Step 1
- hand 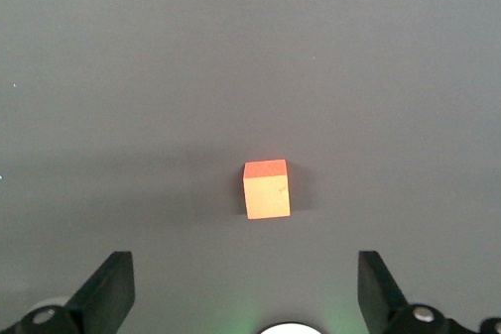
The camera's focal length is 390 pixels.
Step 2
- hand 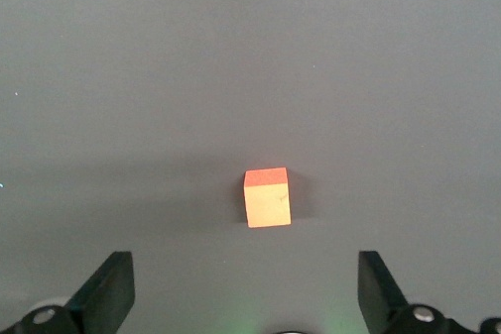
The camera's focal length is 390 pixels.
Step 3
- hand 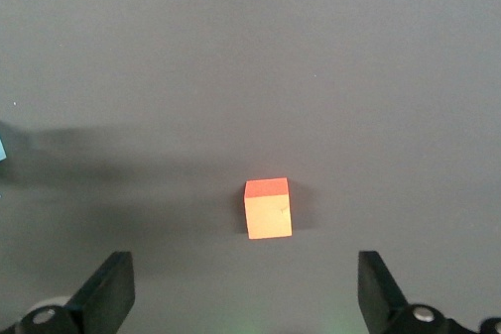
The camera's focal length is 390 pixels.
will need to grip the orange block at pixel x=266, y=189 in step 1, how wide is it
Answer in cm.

To fit around the orange block at pixel x=266, y=189 in step 1, the fingers should spread 6.1 cm.

